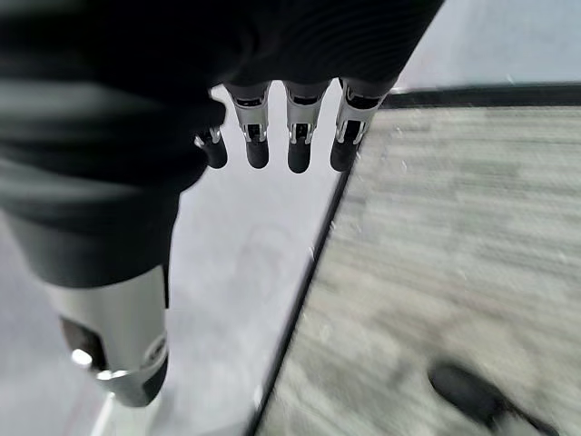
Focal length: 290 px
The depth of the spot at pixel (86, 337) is 0.065 meters.
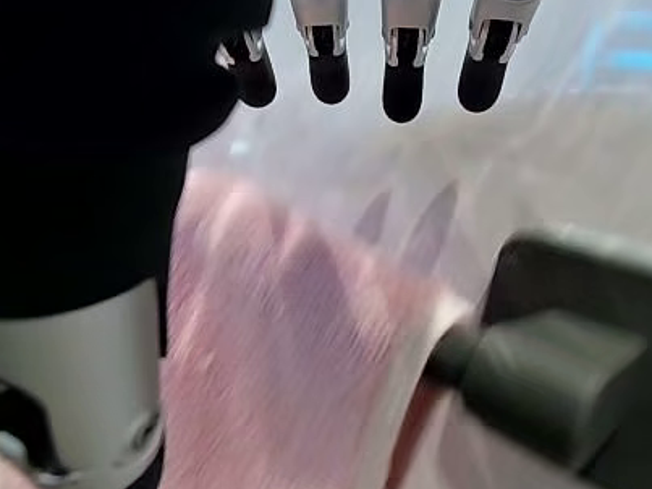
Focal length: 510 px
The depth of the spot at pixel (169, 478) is 0.198 meters.
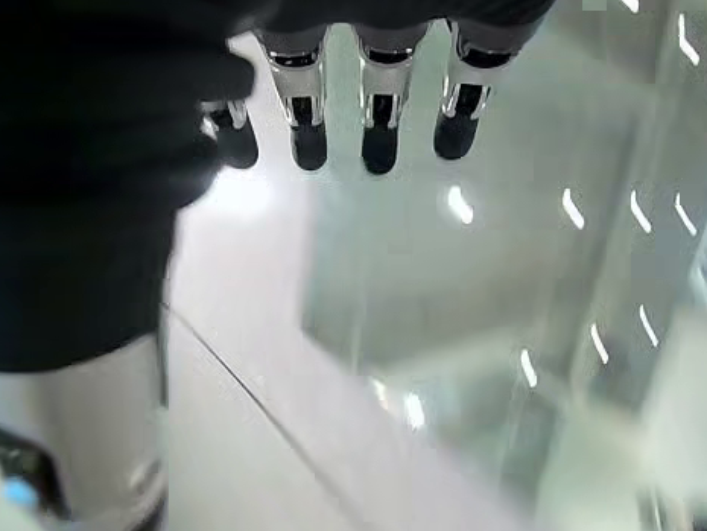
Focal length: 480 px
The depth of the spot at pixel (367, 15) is 0.093 meters.
